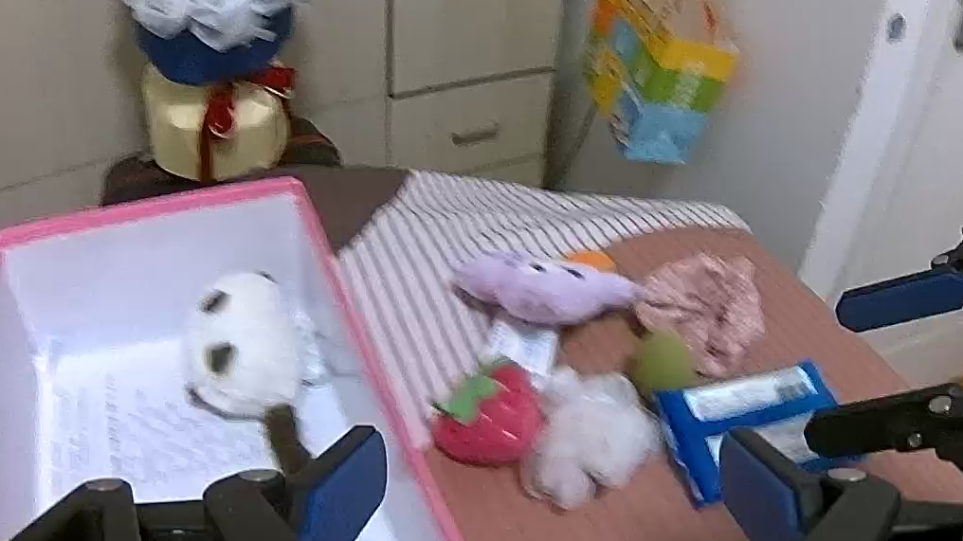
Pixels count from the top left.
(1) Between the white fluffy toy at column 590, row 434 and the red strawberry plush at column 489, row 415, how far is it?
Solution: About 5.8 centimeters, straight-line.
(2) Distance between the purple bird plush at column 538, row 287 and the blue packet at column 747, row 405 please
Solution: About 15.5 centimeters apart.
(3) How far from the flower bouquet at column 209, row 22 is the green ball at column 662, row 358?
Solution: I get 58.7 centimeters.
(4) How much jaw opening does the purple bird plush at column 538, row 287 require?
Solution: Maybe 4.5 centimeters.
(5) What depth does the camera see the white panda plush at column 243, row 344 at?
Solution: It's about 37.0 centimeters away.
